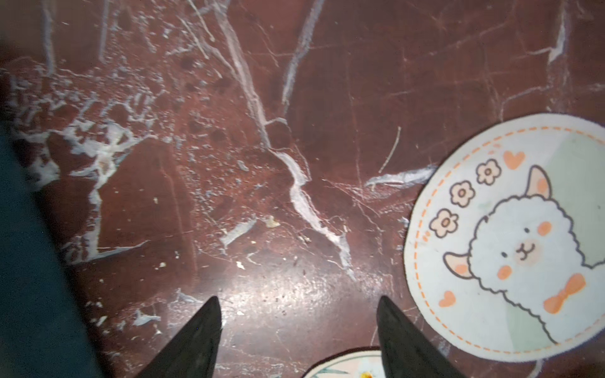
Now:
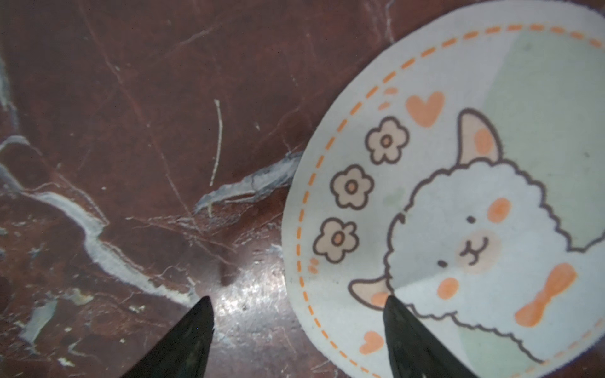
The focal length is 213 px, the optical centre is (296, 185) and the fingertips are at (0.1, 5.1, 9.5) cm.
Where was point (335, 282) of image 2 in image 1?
[435, 250]
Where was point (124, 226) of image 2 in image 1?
[319, 183]
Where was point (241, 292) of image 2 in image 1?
[373, 244]
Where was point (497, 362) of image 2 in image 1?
[526, 336]
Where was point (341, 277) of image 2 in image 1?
[440, 248]
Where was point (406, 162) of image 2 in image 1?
[496, 186]
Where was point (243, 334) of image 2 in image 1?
[365, 273]
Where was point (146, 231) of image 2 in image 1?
[330, 190]
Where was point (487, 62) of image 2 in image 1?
[551, 143]
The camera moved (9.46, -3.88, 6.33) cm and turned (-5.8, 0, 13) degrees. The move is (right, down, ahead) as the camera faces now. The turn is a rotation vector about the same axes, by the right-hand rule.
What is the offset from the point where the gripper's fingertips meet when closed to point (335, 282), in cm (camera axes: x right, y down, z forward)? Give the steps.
In image 1: (435, 250)
Lens distortion: small
Corrected for the turn = (435, 250) rotated by (5.8, 0, -13) degrees = (441, 195)
Shift in x = 441 - 335 = 106 px
Pixels from centre = 441 - 296 = 145 px
Depth = (focal length · move right - pixels from centre · move ahead) / shift = (213 · 9.46 - 145 · 6.33) / 106 = (2014.98 - 917.85) / 106 = 1097.13 / 106 = 10.4 cm
Right of the camera ≈ 1.8 cm
Down from the camera ≈ 4.4 cm
Offset = (right, down, depth) - fingertips = (1.8, 4.4, 10.4) - (0.1, 5.1, 9.5) = (1.7, -0.7, 0.9) cm
Would closing now pinch that exact spot? maybe
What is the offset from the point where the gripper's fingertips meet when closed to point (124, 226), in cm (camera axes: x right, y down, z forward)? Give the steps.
In image 1: (319, 183)
Lens distortion: small
Corrected for the turn = (319, 183) rotated by (5.8, 0, -13) degrees = (316, 156)
Shift in x = 316 - 124 = 192 px
Pixels from centre = 316 - 296 = 20 px
Depth = (focal length · move right - pixels from centre · move ahead) / shift = (213 · 9.46 - 20 · 6.33) / 192 = (2014.98 - 126.6) / 192 = 1888.38 / 192 = 9.8 cm
Right of the camera ≈ -7.9 cm
Down from the camera ≈ 1.7 cm
Offset = (right, down, depth) - fingertips = (-7.9, 1.7, 9.8) - (0.1, 5.1, 9.5) = (-8.0, -3.4, 0.3) cm
Would closing now pinch that exact spot? no
